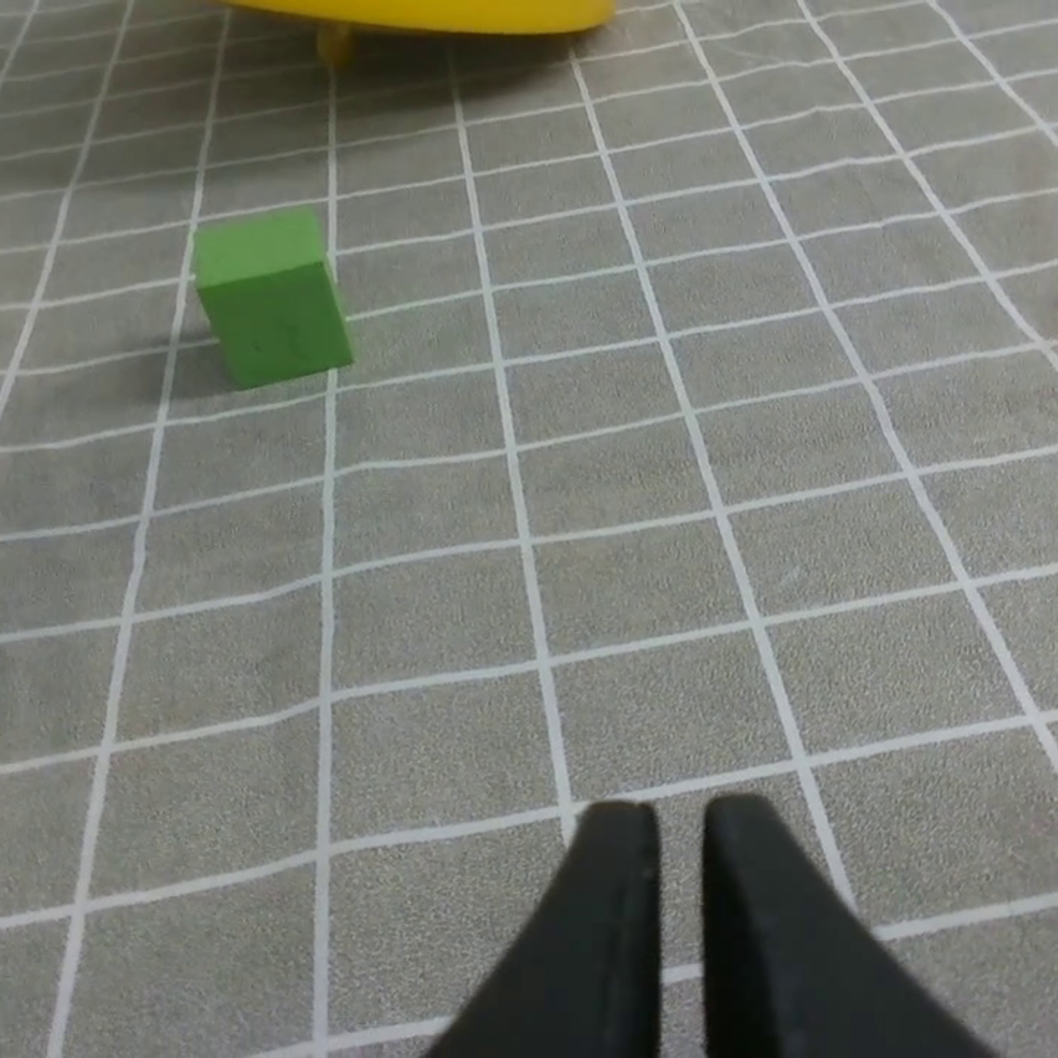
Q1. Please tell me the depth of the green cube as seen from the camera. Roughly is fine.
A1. Approximately 15 inches.

